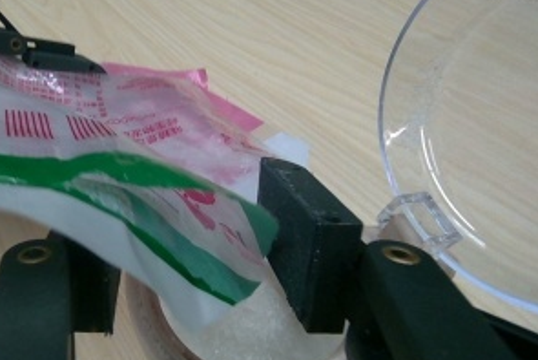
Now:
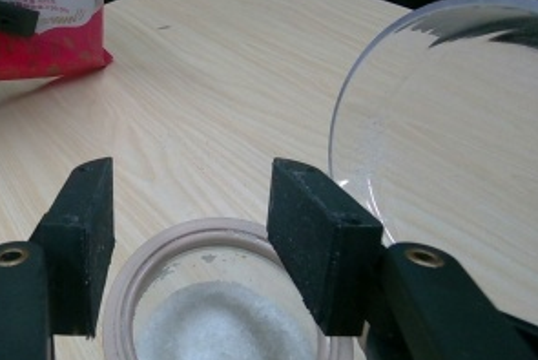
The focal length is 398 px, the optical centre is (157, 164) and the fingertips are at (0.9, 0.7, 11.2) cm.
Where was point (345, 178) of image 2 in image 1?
[397, 128]
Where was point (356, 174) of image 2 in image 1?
[409, 125]
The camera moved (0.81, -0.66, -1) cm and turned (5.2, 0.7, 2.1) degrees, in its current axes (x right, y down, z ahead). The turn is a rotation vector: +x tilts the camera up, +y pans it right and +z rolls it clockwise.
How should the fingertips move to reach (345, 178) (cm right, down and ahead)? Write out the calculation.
Match in image 1: (397, 128)
Lens distortion: small
Corrected for the turn = (397, 128) rotated by (-5.2, -0.7, -2.1) degrees = (388, 156)
Disparity in x = 388 - 345 = 43 px
Pixels from centre = 388 - 157 = 231 px
Depth = (focal length * move right - pixels from centre * move ahead) / disparity = (398 * 0.81 - 231 * (-1)) / 43 = (322.38 - (-231)) / 43 = 553.38 / 43 = 12.9 cm
Right of the camera = (x - centre x) * depth / focal length = (345 - 157) * 12.9 / 398 = 6.1 cm
Down from the camera = (y - centre y) * depth / focal length = (178 - 164) * 12.9 / 398 = 0.5 cm
Offset = (right, down, depth) - fingertips = (6.1, 0.5, 12.9) - (0.9, 0.7, 11.2) = (5.2, -0.2, 1.7) cm
Between the fingers? no
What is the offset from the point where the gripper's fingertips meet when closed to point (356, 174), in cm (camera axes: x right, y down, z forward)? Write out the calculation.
Match in image 1: (409, 125)
Lens distortion: small
Corrected for the turn = (409, 125) rotated by (-5.2, -0.7, -2.1) degrees = (400, 152)
Disparity in x = 400 - 356 = 44 px
Pixels from centre = 400 - 157 = 243 px
Depth = (focal length * move right - pixels from centre * move ahead) / disparity = (398 * 0.81 - 243 * (-1)) / 44 = (322.38 - (-243)) / 44 = 565.38 / 44 = 12.8 cm
Right of the camera = (x - centre x) * depth / focal length = (356 - 157) * 12.8 / 398 = 6.4 cm
Down from the camera = (y - centre y) * depth / focal length = (174 - 164) * 12.8 / 398 = 0.3 cm
Offset = (right, down, depth) - fingertips = (6.4, 0.3, 12.8) - (0.9, 0.7, 11.2) = (5.5, -0.4, 1.6) cm
Between the fingers? no
